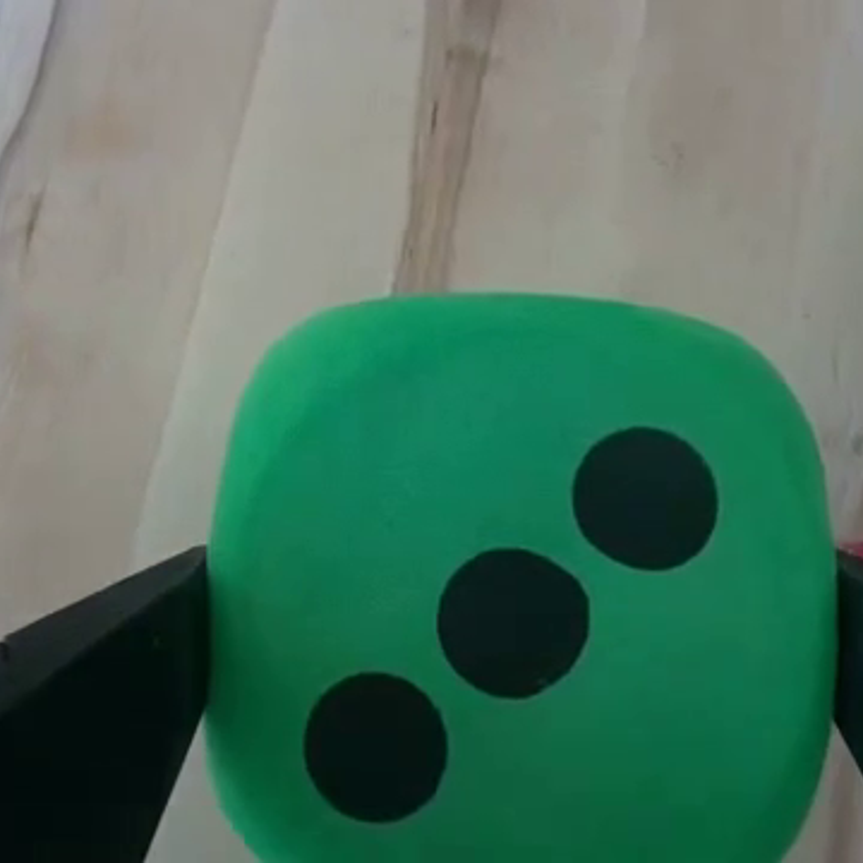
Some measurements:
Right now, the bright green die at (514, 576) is 2 cm from the gripper tips.
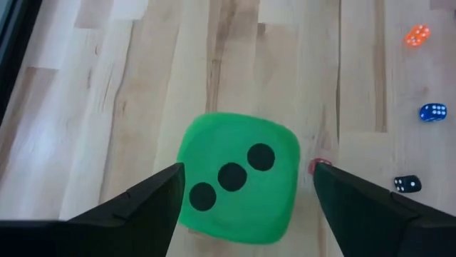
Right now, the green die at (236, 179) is 3 cm from the gripper tips.
